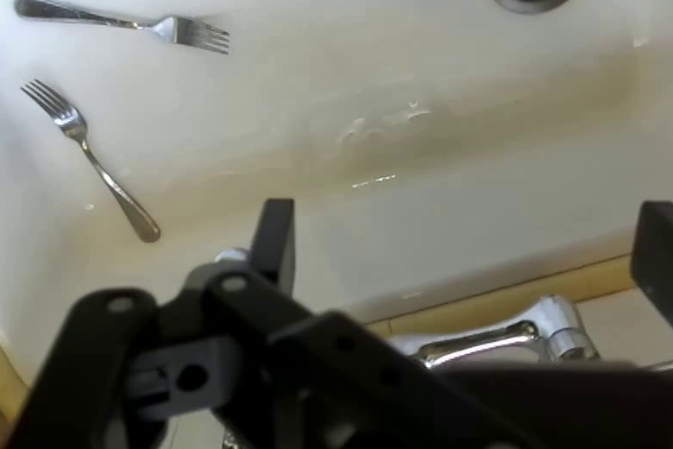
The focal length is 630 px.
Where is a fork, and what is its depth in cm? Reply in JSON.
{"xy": [66, 117], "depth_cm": 65.2}
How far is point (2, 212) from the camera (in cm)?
60.7
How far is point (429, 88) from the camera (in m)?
0.652
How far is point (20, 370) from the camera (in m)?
0.592
